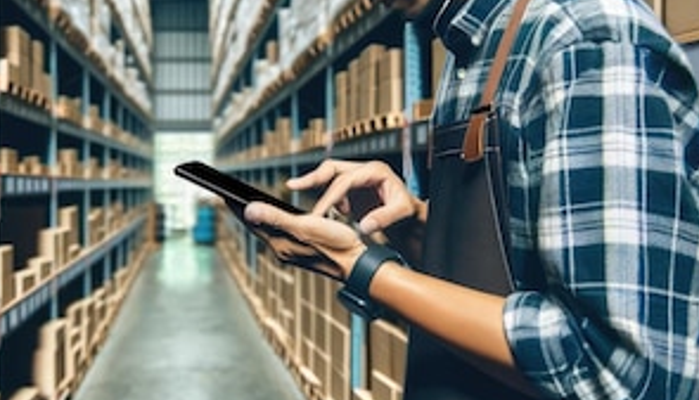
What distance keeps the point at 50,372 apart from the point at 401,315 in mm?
4925

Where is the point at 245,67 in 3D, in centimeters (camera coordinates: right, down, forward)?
(-152, -193, 1189)

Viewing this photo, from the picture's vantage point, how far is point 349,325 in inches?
201

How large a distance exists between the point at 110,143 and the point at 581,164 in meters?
9.37

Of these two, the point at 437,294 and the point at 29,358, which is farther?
the point at 29,358

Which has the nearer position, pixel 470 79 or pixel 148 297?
pixel 470 79

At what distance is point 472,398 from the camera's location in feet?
3.86

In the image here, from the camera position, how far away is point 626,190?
937mm

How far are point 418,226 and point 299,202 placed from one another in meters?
5.16

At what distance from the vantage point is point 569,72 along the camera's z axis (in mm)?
965

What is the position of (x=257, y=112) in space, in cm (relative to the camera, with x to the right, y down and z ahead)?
(-117, -110, 1034)

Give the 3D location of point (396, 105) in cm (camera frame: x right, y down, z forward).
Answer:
(23, -47, 409)

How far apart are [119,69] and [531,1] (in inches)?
391

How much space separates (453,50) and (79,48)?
21.0ft

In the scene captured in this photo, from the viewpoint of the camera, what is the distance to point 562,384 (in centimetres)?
99

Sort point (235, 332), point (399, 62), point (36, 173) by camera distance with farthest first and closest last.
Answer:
point (235, 332), point (36, 173), point (399, 62)

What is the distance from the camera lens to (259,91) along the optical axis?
9507 millimetres

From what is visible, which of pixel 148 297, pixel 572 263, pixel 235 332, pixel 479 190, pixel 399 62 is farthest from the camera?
pixel 148 297

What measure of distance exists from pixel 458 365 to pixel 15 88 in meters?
4.12

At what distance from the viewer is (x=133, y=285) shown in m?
12.2

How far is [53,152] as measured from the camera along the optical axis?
6.12 m

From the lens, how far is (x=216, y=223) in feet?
62.4

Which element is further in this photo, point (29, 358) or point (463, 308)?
point (29, 358)
